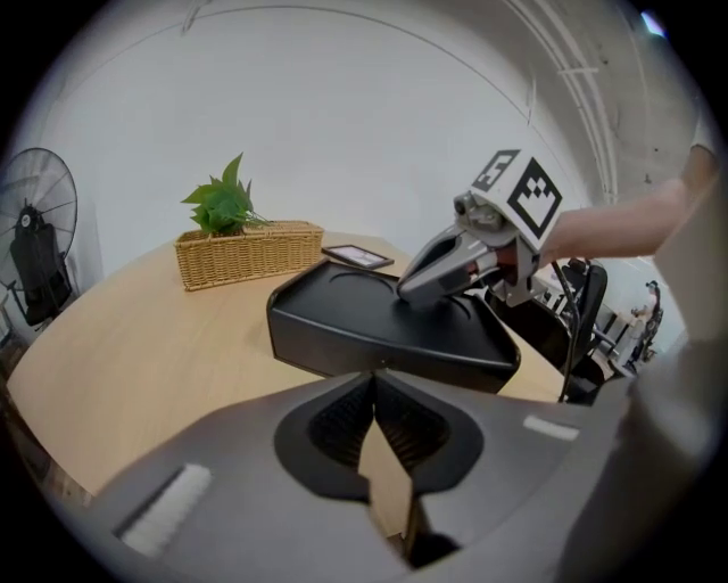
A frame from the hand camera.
<question>Estimate how far from the lens point 251,371 is.</question>
<answer>Approx. 15.1 cm.</answer>
<question>depth from camera for point 364,236</question>
<answer>Approx. 94.5 cm.</answer>
<question>In this picture, how far from the camera is point 411,145?</question>
<answer>Approx. 77.1 cm.</answer>
